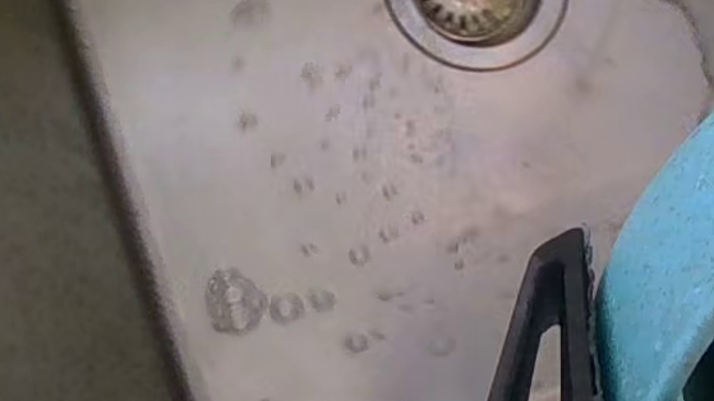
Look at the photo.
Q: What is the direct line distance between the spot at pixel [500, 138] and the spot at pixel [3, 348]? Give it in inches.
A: Estimated: 12.5 inches.
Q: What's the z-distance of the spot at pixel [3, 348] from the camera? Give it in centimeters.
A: Its depth is about 32.6 centimeters.
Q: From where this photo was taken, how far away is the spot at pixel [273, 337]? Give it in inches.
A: 20.1 inches or so.
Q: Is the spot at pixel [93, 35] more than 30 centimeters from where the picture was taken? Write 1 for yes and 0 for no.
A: 1
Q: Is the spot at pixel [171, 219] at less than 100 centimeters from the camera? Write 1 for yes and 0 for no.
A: 1
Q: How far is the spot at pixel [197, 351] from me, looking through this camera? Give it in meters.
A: 0.510 meters, roughly.
